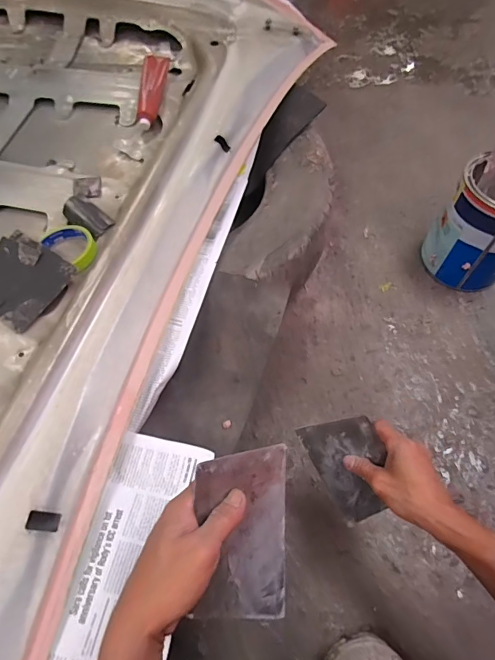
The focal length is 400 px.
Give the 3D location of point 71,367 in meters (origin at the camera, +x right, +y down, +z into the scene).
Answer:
(-0.209, 0.045, 0.473)

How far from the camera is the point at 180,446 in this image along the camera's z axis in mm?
484

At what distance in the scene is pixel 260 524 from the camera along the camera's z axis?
360mm

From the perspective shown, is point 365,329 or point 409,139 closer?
point 365,329

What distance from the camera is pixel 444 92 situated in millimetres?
1210

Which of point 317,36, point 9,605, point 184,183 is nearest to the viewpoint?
point 9,605

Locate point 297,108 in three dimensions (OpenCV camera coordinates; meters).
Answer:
(0.101, -0.450, 0.810)

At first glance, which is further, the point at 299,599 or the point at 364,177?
the point at 364,177

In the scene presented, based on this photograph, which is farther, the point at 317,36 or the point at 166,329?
the point at 317,36

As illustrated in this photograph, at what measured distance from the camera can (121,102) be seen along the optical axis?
780mm

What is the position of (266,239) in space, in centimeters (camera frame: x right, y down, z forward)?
(3.1, -14.9, 65.5)

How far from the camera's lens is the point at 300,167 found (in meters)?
0.75

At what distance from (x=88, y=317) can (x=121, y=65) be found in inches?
25.97

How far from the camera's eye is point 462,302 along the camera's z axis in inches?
32.31

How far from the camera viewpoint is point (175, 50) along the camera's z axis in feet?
2.80

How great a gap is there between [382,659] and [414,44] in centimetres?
167.9

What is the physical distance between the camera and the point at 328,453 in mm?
521

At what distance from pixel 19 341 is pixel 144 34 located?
0.77 metres

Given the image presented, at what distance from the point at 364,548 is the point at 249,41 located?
0.97 m

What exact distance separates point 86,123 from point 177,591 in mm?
798

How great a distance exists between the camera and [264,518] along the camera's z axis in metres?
0.36

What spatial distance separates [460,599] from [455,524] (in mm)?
257

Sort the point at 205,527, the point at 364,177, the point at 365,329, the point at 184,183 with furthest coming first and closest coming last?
1. the point at 364,177
2. the point at 365,329
3. the point at 184,183
4. the point at 205,527
